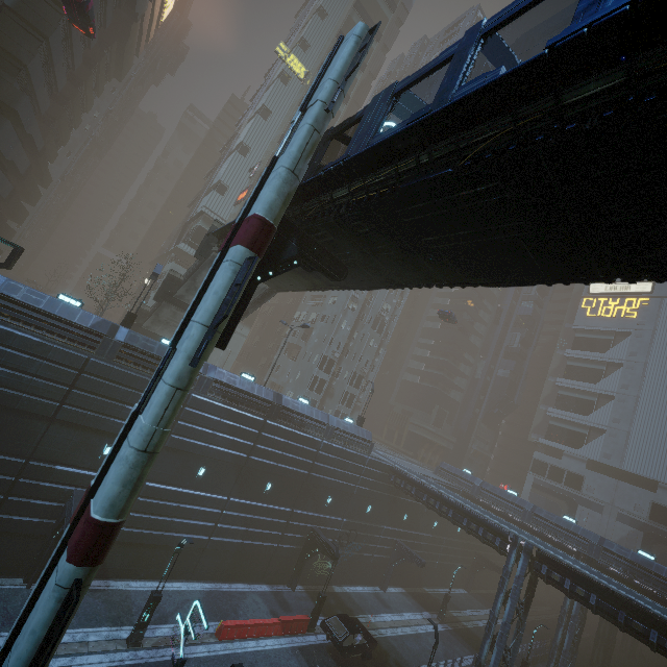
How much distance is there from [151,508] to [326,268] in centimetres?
1970

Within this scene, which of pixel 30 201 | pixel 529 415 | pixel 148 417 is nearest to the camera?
pixel 148 417

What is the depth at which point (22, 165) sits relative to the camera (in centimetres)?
3266

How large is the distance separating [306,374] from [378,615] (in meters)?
26.0

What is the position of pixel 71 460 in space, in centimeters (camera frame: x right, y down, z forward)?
(-1475, 713, 1877)

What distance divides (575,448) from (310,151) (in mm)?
67902

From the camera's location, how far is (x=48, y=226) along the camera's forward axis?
77.2 m

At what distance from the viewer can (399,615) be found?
3103 cm

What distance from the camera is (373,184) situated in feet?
27.7

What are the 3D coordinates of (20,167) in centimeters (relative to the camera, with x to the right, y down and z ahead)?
(-3049, -1618, 3247)

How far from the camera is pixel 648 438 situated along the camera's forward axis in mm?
50875

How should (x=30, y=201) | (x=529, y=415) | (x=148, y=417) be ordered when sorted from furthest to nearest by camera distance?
(x=529, y=415) → (x=30, y=201) → (x=148, y=417)

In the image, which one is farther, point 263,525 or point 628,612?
point 263,525

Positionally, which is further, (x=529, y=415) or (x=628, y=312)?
(x=529, y=415)

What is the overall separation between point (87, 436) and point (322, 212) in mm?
18911

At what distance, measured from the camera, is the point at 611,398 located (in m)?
56.7

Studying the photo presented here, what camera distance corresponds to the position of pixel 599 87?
15.4 ft

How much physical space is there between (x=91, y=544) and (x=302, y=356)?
39.9m

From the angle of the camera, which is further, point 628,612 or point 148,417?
point 628,612

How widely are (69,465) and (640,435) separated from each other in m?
71.1

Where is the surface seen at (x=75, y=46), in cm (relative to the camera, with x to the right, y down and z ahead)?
(-2445, -2721, 3161)

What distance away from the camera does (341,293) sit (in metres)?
47.9

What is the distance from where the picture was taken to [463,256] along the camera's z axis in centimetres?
923
